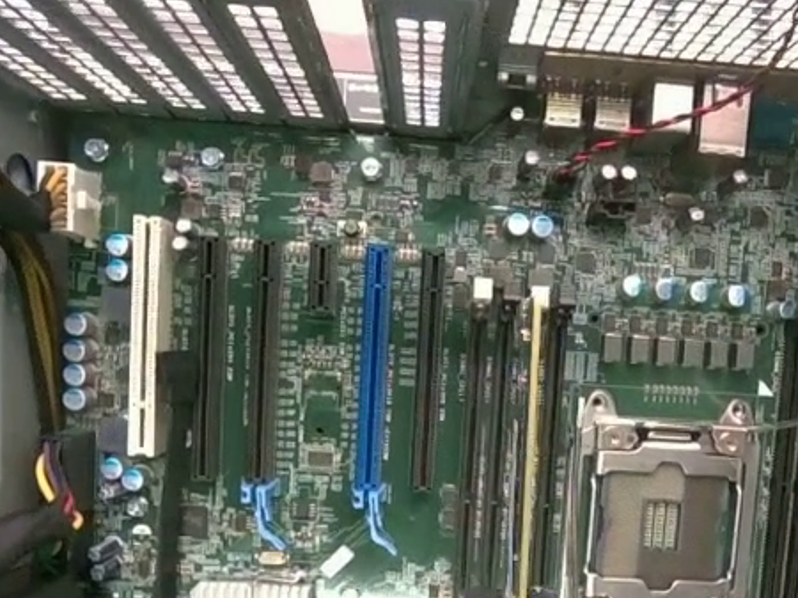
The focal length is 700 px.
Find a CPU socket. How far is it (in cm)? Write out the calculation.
Position in the image: (660, 501)
Edge pixels: (564, 516), (751, 528)
Apparent size = sqrt((751 - 564)^2 + (528 - 516)^2) = 187 px
True size: about 7.7 cm
Distance = focal length * true size / apparent size = 700 * 7.7 / 187 = 28.8 cm
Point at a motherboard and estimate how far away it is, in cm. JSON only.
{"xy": [479, 355], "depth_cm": 26.6}
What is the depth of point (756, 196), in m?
0.271
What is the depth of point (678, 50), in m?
0.219
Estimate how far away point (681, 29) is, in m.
0.205
